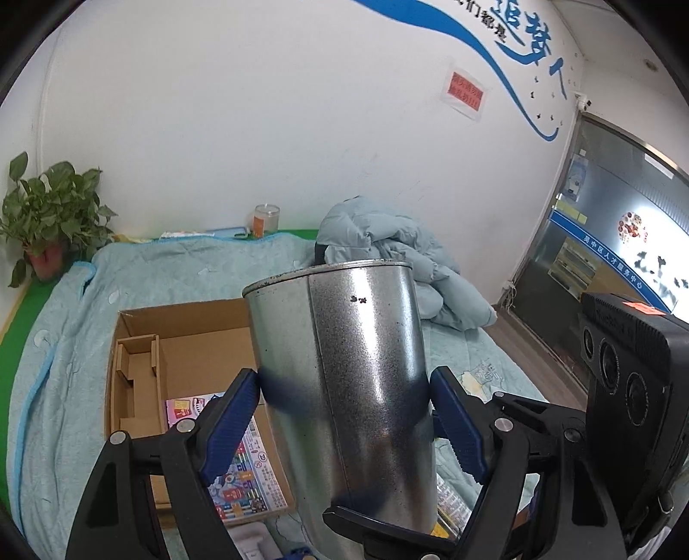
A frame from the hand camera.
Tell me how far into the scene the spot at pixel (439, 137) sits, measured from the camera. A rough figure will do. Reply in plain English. The distance from the camera to the spot at pixel (439, 137) is 91 cm.
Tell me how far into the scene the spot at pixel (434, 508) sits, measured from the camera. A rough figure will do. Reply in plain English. The distance from the camera to the spot at pixel (434, 508) is 10 cm.
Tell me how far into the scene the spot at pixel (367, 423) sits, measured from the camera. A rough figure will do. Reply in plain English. The distance from the camera to the spot at pixel (367, 423) is 9 cm.
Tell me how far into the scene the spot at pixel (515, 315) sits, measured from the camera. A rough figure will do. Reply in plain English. The distance from the camera to the spot at pixel (515, 315) is 220 cm.
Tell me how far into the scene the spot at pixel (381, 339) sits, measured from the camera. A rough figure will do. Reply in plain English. The distance from the camera to the spot at pixel (381, 339) is 10 cm.
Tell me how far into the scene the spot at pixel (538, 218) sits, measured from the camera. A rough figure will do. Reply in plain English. The distance from the camera to the spot at pixel (538, 218) is 170 cm.
